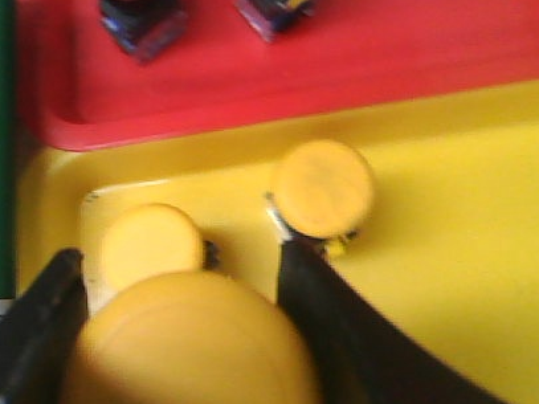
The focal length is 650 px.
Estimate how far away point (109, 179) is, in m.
0.325
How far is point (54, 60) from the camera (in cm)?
33.5
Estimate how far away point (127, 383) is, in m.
0.088
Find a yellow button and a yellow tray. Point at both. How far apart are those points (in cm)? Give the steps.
Yellow button: pixel (188, 364), depth ~ 8.8 cm
Yellow tray: pixel (477, 253), depth ~ 30.2 cm
Gap in the image plane ~ 13.9 cm
Depth gap = 30.2 - 8.8 = 21.4 cm
Straight-line distance = sqrt(gap in the image plane**2 + depth gap**2) = sqrt(13.9**2 + 21.4**2) = 25.5 cm
